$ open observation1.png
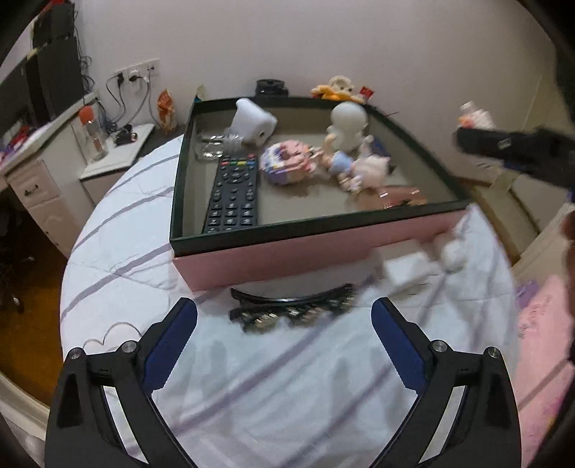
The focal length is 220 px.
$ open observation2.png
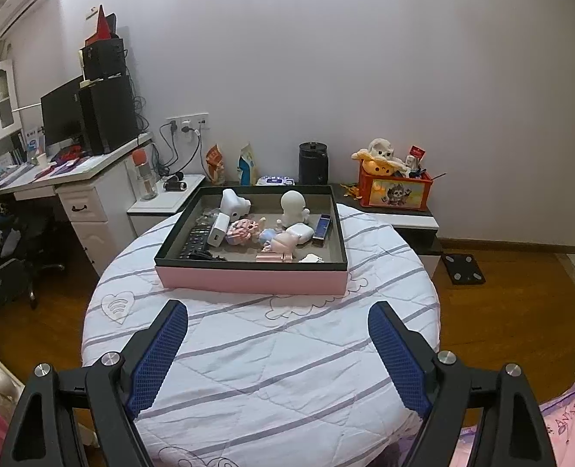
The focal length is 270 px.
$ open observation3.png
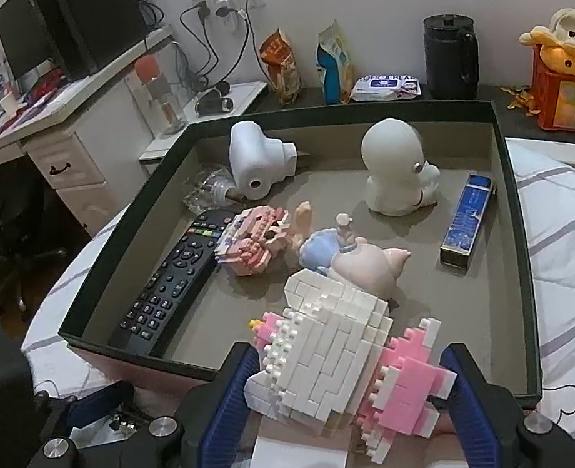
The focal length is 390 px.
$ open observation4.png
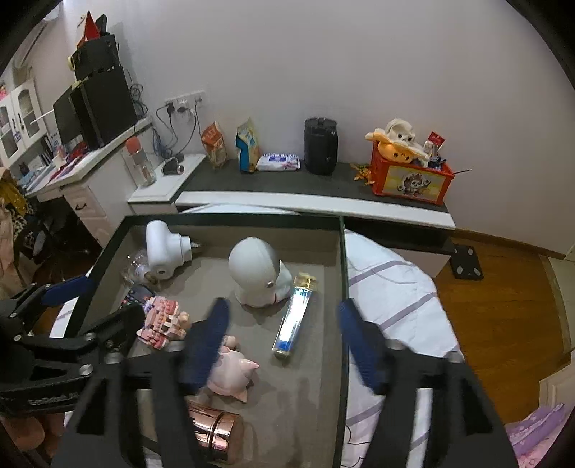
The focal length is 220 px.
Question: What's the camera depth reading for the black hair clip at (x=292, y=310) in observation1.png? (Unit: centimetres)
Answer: 14.5

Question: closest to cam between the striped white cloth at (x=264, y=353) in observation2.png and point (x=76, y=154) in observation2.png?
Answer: striped white cloth at (x=264, y=353) in observation2.png

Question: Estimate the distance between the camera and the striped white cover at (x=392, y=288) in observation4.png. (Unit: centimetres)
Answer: 21.4

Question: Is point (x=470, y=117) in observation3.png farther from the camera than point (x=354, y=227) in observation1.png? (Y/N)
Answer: Y.

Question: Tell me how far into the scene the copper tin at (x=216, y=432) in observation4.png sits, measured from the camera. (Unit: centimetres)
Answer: 10.6

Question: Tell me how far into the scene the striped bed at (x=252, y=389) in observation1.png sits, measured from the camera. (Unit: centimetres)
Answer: 11.3

